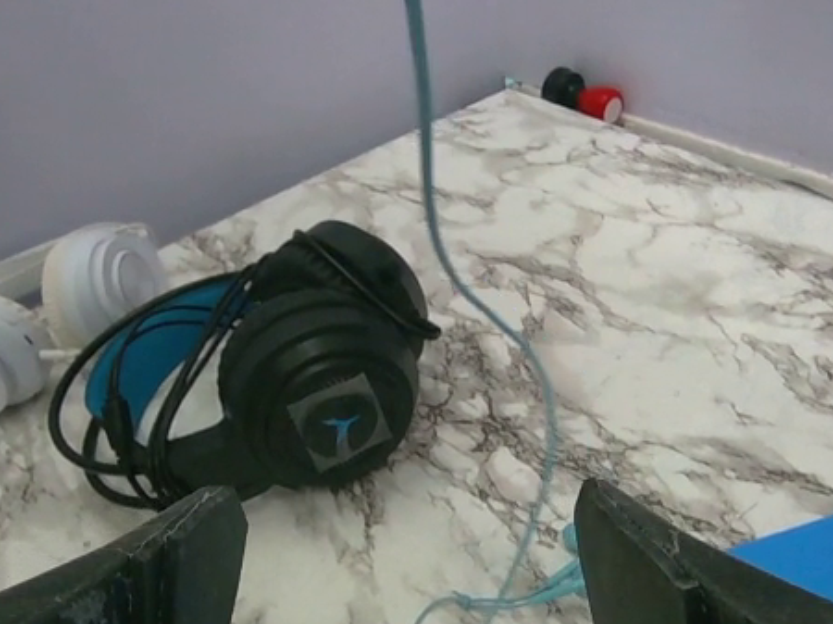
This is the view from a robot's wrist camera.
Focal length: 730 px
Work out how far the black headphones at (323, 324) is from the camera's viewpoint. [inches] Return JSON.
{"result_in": 13.2}
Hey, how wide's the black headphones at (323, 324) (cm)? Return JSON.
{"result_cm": 19.8}
